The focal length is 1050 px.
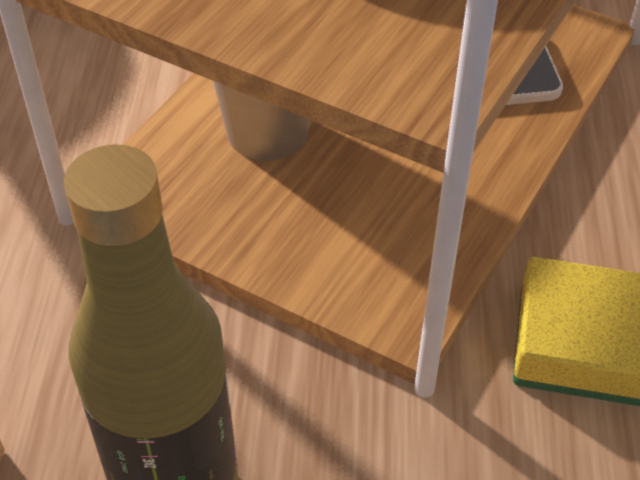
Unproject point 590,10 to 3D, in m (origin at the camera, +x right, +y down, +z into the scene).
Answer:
(0.193, -0.164, 0.749)

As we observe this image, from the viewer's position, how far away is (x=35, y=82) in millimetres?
548

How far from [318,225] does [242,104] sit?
0.083 metres

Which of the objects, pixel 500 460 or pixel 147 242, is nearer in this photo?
pixel 147 242

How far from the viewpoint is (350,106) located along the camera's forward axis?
0.444 m

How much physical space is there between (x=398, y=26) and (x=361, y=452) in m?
0.214

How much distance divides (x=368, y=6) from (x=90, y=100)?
0.280 meters

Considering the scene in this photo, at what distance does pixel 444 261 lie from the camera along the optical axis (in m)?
0.468

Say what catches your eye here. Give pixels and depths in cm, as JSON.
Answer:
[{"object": "sponge", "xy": [622, 337], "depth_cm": 54.5}]

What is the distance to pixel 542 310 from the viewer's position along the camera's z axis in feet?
1.824

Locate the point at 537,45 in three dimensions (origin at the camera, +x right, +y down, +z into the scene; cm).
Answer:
(9.8, -8.8, 47.4)

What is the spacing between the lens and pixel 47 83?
0.716 metres

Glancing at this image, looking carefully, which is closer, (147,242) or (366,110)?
(147,242)

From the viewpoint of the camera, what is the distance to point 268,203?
62.7cm

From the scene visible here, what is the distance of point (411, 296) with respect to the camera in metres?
0.582

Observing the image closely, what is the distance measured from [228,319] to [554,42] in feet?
1.026

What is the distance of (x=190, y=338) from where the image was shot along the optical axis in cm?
38.9

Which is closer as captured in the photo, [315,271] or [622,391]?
[622,391]
